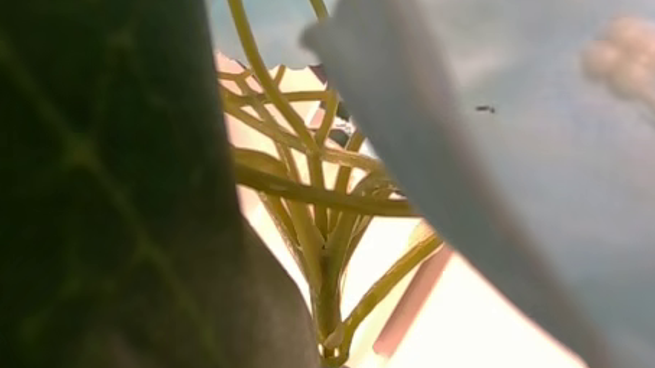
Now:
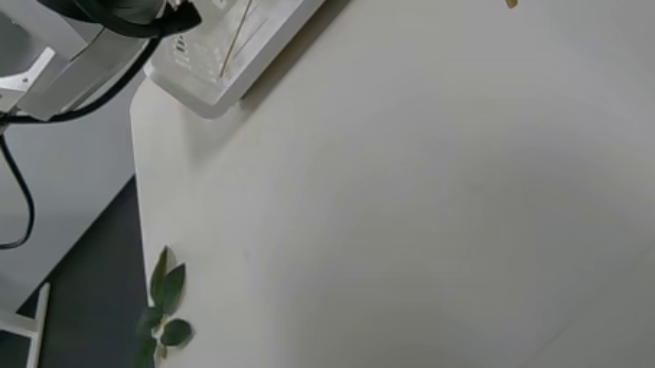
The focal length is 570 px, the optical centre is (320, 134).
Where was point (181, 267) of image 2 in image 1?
out of view
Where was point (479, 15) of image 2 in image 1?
out of view
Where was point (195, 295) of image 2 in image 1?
out of view
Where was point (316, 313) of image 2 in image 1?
out of view
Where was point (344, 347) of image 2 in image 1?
out of view
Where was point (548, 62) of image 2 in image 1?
out of view
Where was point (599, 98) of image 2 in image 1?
out of view
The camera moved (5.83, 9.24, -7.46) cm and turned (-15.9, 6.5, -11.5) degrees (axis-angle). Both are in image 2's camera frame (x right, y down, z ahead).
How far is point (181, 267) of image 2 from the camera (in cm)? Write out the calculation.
Same point in image 1: out of view, so can't triangulate
Depth by eye ≈ 63.2 cm
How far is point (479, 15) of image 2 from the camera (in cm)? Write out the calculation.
Same point in image 1: out of view, so can't triangulate
Depth by eye ≈ 48.0 cm
